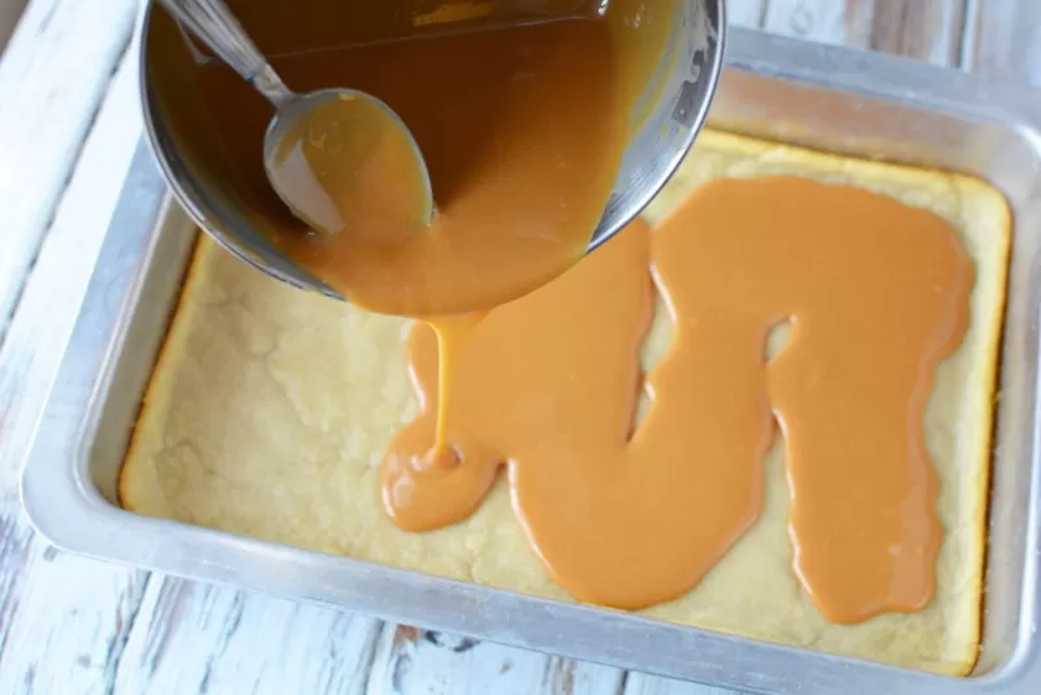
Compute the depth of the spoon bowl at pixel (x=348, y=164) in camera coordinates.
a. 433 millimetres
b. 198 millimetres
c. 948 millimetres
a
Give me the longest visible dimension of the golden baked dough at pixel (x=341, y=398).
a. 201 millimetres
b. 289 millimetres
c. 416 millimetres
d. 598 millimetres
b
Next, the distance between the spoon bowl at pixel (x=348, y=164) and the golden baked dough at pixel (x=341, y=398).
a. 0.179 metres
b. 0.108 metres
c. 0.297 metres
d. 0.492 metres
b
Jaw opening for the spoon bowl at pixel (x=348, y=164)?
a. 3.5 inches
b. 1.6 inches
b
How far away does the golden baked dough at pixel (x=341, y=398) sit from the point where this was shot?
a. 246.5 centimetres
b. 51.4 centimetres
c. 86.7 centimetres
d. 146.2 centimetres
b
